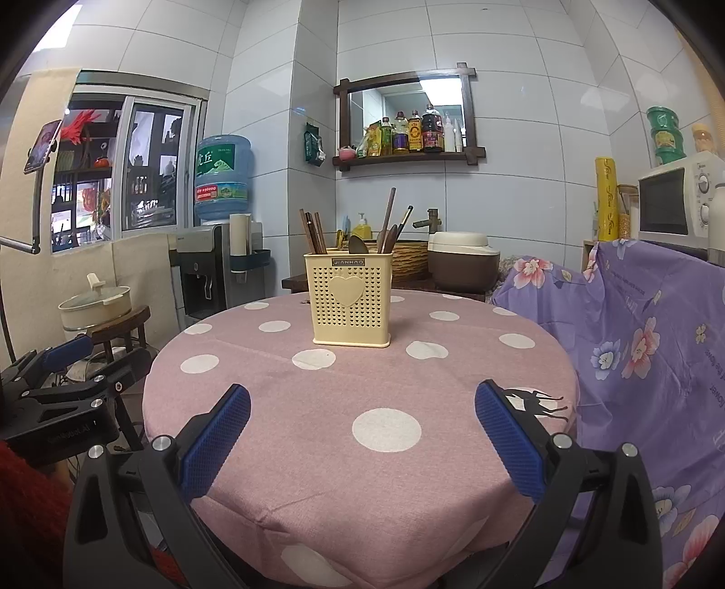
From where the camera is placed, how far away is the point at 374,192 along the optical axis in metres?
1.34

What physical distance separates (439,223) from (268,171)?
816 millimetres

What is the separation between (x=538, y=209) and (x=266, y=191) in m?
1.25

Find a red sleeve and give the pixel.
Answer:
(27, 512)

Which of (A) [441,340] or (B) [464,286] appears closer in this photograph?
(A) [441,340]

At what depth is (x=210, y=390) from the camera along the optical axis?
12.47 inches

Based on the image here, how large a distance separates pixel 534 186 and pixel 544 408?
1.15m

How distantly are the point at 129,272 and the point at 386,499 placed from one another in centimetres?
126.4

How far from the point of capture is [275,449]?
0.23 metres

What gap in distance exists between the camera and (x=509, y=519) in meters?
0.17

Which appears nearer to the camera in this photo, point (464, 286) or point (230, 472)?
point (230, 472)

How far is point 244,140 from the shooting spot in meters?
1.00

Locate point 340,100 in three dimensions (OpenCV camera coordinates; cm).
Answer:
(-13.1, -113.9, 124.2)

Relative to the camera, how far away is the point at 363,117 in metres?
1.26

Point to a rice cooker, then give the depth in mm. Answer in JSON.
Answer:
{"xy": [462, 261], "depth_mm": 784}

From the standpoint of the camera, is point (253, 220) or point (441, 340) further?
point (253, 220)

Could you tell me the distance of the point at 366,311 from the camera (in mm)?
447

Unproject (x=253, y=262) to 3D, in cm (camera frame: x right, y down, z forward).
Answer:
(-44.2, -17.3, 105.3)

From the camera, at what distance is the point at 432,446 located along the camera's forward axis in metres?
0.23
